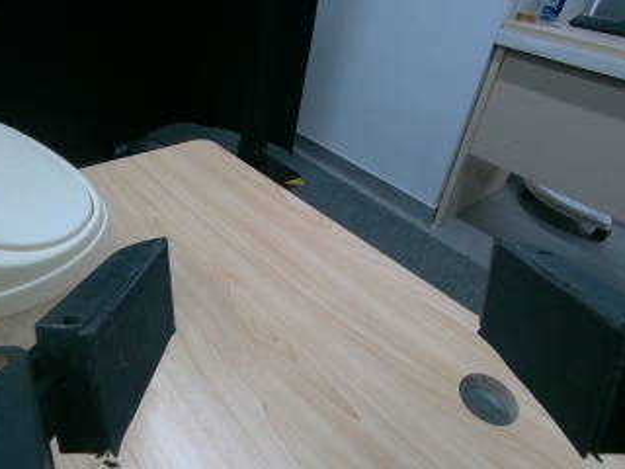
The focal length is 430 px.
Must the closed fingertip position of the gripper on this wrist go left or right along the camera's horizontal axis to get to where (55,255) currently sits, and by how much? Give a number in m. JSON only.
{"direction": "left", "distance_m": 0.147}

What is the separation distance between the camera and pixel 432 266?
4.853ft

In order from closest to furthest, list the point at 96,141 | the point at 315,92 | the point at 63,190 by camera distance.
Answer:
the point at 63,190, the point at 96,141, the point at 315,92

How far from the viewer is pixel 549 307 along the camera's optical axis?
79mm

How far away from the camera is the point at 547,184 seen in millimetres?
1358

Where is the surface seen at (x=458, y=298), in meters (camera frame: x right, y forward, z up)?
(0.460, 1.369, -0.202)

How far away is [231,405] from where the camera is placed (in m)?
0.33

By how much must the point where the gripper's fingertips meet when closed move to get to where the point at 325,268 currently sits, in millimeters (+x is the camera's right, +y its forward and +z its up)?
(10, 363, -32)

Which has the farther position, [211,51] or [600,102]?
[211,51]

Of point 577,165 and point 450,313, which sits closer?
point 450,313

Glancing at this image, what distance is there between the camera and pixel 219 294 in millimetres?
422

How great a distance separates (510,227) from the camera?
5.728ft

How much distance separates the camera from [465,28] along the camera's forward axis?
132.5 centimetres

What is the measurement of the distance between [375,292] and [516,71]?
1.14m

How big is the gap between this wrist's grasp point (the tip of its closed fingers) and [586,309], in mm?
59

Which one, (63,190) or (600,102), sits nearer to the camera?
(63,190)

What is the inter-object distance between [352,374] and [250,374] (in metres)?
0.09

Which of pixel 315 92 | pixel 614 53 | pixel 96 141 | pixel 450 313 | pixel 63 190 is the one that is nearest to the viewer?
pixel 63 190

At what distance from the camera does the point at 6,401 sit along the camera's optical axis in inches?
2.03

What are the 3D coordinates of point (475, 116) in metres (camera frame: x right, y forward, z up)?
(0.536, 1.422, 0.390)

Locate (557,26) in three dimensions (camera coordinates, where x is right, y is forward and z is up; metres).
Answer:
(0.716, 1.269, 0.610)

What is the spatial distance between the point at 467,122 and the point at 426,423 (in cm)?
129.1

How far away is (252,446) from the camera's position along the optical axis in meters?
0.31

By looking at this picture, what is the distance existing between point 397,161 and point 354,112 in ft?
0.90

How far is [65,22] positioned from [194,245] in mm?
1182

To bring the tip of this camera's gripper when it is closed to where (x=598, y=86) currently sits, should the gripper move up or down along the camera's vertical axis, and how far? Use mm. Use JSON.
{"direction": "up", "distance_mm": 403}

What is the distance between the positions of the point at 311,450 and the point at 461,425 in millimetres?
126
